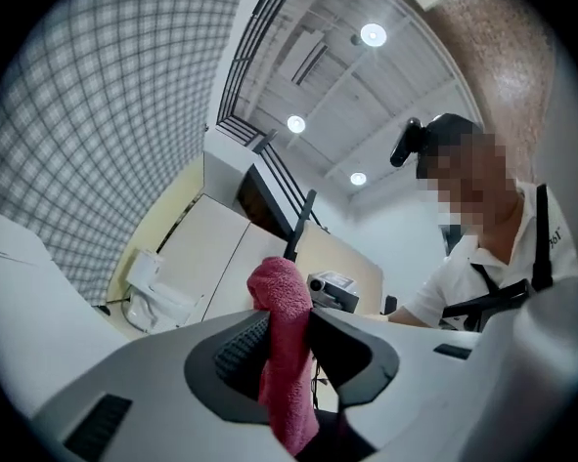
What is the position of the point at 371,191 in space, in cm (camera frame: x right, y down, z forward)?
(262.1, -126.2, 424.6)

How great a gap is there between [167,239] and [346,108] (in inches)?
171.44

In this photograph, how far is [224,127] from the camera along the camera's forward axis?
237.5 centimetres

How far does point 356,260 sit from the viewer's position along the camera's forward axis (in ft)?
6.943

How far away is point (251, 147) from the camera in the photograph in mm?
2651

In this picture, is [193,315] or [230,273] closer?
[193,315]

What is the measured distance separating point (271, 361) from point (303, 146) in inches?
189.20

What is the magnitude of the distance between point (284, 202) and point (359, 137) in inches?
107.74

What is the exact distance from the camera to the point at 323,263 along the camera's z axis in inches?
68.28

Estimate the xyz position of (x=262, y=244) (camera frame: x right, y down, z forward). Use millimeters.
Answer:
(-410, 212, 2264)

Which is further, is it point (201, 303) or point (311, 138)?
point (311, 138)

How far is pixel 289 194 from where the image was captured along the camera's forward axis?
3.050 meters

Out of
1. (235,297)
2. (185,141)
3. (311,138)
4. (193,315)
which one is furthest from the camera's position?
(311,138)

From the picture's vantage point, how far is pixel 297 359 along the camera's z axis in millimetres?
90

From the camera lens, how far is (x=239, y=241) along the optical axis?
205.1cm

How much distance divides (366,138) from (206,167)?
12.440ft

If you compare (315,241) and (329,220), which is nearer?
(315,241)

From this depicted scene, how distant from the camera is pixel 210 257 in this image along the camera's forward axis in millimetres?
1786

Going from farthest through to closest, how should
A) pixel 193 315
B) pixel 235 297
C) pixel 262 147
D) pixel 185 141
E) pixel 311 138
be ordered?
pixel 311 138, pixel 262 147, pixel 235 297, pixel 193 315, pixel 185 141

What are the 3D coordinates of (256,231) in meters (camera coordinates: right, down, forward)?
(-0.503, 0.000, 2.269)

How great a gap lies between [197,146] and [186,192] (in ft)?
1.974

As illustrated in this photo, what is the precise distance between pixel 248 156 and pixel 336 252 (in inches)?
87.67

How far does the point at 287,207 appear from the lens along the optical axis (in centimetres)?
288.4
